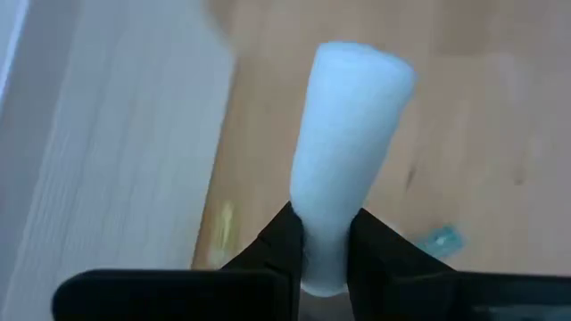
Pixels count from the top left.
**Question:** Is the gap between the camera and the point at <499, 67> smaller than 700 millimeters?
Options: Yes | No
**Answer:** Yes

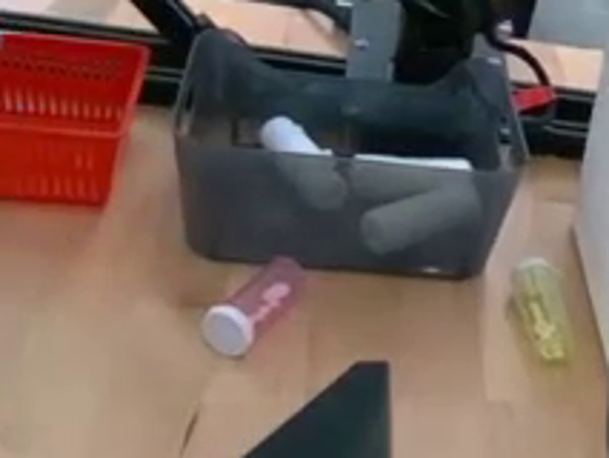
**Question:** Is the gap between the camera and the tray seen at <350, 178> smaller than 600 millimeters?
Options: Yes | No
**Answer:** Yes

